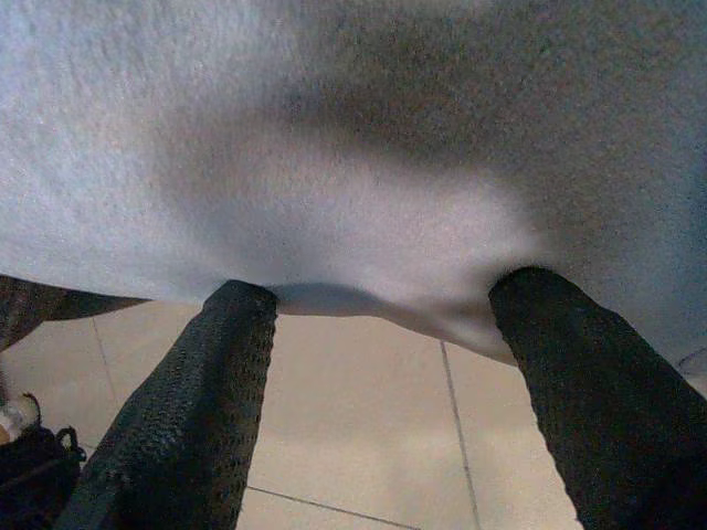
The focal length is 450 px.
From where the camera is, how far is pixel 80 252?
0.277 feet

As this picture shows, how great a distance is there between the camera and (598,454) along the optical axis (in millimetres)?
63

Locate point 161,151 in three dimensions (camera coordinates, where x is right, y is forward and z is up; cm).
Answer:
(-2.7, 6.1, 1.5)

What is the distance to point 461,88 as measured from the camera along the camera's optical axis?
0.058 m

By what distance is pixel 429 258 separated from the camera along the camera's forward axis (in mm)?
87

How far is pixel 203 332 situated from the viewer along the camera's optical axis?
0.244 feet

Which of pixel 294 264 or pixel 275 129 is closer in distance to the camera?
pixel 275 129

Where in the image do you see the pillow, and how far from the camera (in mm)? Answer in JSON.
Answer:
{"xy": [354, 142], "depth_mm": 63}

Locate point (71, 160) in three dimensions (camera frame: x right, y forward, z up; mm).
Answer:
(-40, 62, 14)

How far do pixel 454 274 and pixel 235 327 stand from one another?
0.144 feet

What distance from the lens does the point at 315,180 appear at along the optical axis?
67 mm

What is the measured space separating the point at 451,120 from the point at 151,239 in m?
0.052

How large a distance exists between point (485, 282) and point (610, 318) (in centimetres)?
2.5

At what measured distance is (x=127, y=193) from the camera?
66 mm

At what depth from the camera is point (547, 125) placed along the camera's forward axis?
0.062 metres

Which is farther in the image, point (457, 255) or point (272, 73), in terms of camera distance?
point (457, 255)

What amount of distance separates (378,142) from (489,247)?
0.034 m
